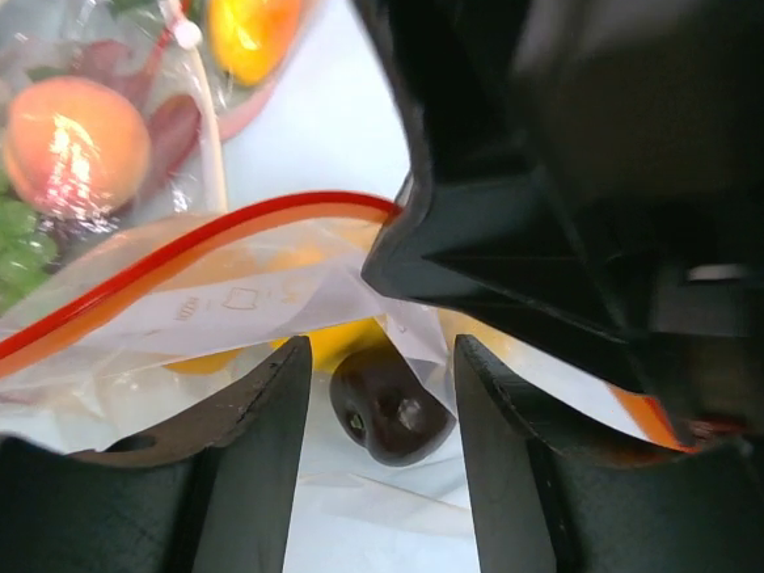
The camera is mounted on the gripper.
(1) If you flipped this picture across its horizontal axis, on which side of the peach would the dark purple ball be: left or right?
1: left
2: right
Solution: 2
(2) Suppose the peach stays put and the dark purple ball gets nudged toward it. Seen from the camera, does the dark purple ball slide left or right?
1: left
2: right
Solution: 1
